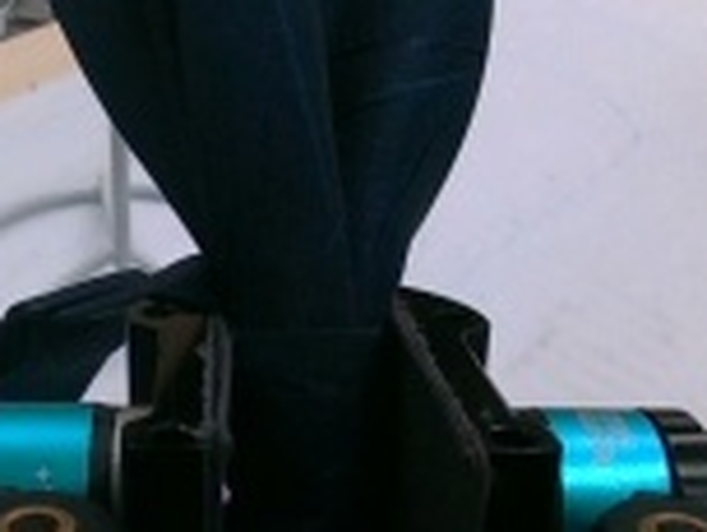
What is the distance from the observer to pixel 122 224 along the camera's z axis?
0.37m

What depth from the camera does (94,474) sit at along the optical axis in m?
0.08

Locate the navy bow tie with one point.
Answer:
(298, 48)

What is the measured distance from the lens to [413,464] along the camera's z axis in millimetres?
91

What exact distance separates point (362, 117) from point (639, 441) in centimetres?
4.1

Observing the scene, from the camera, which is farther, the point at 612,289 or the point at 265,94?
the point at 612,289

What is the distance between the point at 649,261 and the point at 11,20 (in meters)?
1.32

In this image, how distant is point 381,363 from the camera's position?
0.327 ft

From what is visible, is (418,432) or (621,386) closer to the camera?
(418,432)

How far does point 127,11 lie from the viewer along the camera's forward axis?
96 millimetres

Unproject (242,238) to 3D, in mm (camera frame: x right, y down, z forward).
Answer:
(-11, -3, 97)

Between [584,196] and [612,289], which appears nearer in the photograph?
[612,289]

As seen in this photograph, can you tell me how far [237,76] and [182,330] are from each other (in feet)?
0.08

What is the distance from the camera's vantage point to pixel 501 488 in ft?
0.25

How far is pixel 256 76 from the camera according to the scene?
9.5 centimetres

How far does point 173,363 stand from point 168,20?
0.107ft

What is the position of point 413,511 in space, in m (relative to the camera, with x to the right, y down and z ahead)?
(0.005, 0.022, 0.091)

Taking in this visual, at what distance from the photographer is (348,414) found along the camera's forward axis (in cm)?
9.8
